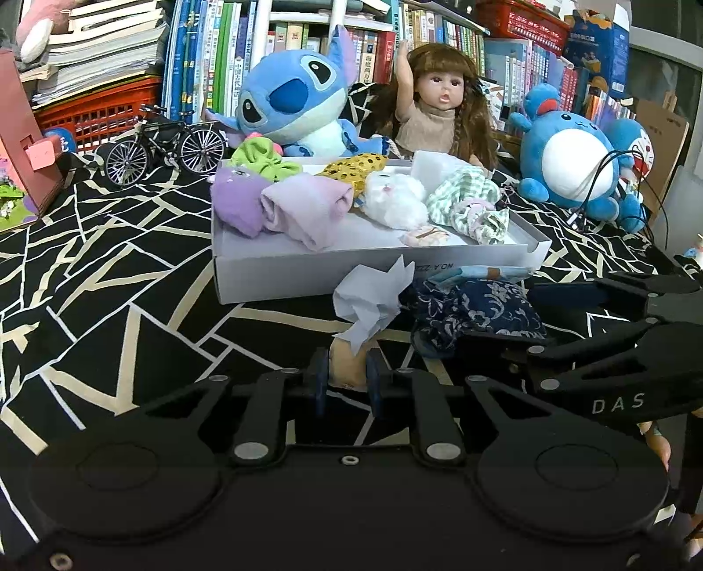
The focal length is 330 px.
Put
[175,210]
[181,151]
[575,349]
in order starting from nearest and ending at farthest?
[575,349] < [175,210] < [181,151]

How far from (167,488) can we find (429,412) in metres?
0.061

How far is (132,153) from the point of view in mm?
337

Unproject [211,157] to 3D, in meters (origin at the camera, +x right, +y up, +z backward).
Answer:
(-0.191, 0.165, -0.404)

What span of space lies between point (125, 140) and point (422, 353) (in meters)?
0.428

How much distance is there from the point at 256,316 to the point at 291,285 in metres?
0.030

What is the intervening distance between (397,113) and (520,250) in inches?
11.91

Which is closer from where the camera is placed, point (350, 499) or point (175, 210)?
point (350, 499)

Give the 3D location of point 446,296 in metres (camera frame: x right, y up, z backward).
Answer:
(0.057, -0.011, -0.187)

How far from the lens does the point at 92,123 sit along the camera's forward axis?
12.60 inches

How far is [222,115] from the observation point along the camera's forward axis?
16.62 inches

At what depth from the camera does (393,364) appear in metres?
0.179

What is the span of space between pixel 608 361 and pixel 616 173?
1.825ft

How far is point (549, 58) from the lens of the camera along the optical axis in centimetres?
51.3

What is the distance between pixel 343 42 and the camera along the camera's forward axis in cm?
37.5

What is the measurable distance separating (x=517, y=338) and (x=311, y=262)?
125mm

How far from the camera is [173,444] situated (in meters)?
0.055

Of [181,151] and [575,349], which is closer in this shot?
[575,349]

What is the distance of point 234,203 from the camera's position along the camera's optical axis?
237mm

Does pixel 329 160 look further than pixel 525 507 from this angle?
Yes

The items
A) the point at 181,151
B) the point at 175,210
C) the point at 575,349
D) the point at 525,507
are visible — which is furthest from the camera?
the point at 181,151

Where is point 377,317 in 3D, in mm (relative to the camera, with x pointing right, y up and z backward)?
(15, -22, -180)

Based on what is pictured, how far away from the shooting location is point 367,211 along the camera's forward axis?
0.304m
